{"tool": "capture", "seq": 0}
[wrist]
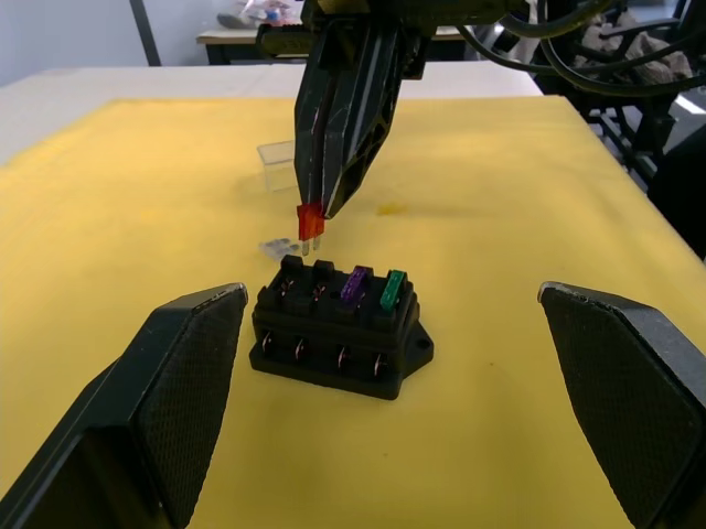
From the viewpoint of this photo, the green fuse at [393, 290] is 0.171 m away.
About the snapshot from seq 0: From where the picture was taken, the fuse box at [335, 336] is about 0.174 m away.
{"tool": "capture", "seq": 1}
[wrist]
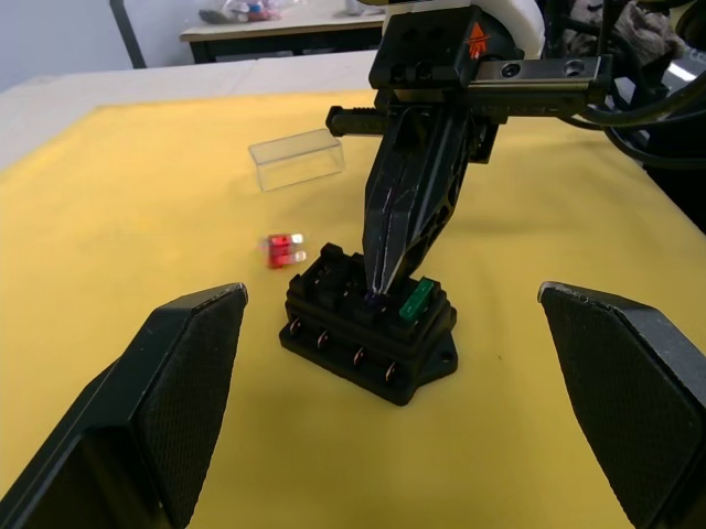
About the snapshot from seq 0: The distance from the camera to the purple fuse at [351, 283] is 0.178 m.
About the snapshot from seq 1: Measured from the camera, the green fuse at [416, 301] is 0.164 m away.
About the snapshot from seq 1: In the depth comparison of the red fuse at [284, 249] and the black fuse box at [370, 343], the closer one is the black fuse box.
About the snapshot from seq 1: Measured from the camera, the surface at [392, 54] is 0.158 m away.
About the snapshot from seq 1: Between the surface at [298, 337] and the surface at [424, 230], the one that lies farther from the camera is the surface at [298, 337].
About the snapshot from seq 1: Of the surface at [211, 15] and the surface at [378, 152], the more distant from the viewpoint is the surface at [211, 15].
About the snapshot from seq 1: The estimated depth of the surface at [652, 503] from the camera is 0.065 m.
